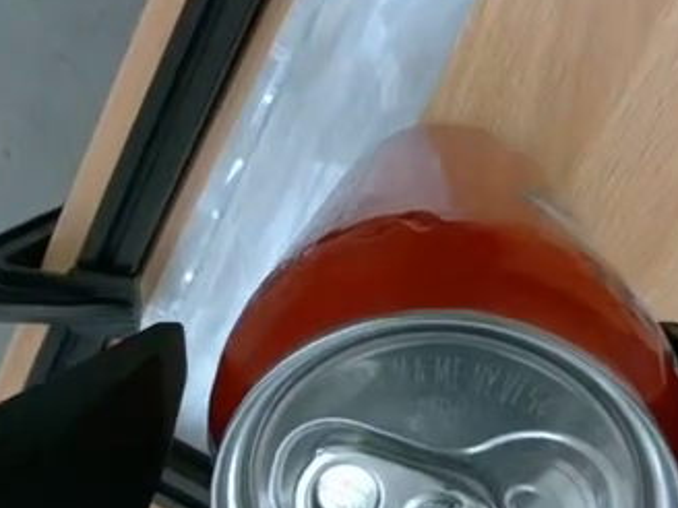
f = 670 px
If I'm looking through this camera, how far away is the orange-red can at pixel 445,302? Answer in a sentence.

The camera is 7.2 centimeters from the orange-red can at pixel 445,302.

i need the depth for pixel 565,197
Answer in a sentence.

It's roughly 18.1 centimeters from the lens.

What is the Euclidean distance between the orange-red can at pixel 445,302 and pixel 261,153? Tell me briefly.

16.8 centimeters

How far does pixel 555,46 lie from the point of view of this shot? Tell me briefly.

About 16.9 centimeters.

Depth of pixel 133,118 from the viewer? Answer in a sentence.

That's 22.7 centimeters.

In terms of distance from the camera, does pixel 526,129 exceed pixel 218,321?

No.

